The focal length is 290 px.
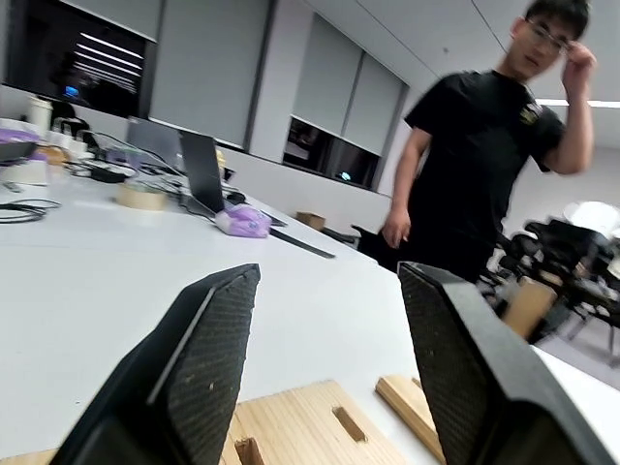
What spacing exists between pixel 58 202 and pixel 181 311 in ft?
2.589

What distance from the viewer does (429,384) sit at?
76 mm

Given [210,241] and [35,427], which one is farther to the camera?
[210,241]

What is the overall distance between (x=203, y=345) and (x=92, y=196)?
914 mm

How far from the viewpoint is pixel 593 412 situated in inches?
16.02

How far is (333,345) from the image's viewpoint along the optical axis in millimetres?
394

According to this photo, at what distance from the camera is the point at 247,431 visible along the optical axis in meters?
0.210

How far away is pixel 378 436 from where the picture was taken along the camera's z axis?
240 mm

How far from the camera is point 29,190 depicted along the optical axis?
655 mm

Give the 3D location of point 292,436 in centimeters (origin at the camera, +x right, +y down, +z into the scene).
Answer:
(-2.1, 13.6, 21.7)

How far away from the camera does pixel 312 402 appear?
0.834 ft

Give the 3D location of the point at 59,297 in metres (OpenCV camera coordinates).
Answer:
(-0.292, 0.052, 0.330)

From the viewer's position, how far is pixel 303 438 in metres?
0.218

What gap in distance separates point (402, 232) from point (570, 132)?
0.584 metres

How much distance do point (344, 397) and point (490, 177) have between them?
985 millimetres

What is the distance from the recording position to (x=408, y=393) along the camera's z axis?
0.308m

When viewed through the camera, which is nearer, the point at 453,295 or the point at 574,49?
the point at 453,295

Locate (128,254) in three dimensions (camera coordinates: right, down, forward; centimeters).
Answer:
(-31.7, 0.5, 48.8)

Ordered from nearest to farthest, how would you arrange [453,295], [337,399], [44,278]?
1. [453,295]
2. [337,399]
3. [44,278]

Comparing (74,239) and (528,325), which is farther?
(74,239)

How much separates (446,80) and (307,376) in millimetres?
1108

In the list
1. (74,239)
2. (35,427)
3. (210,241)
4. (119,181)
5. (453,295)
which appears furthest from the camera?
(119,181)

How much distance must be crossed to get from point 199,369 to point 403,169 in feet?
3.567
